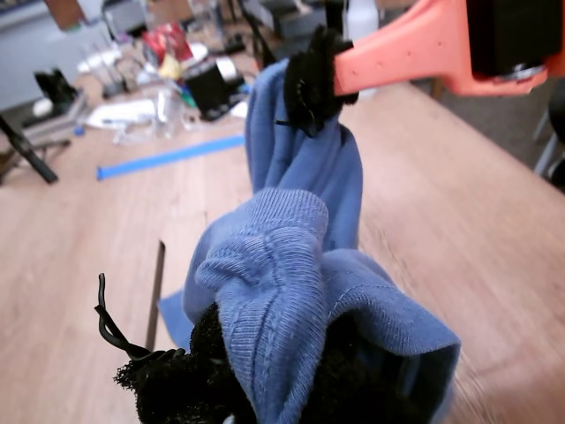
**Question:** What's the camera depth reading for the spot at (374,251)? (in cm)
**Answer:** 44.7 cm.

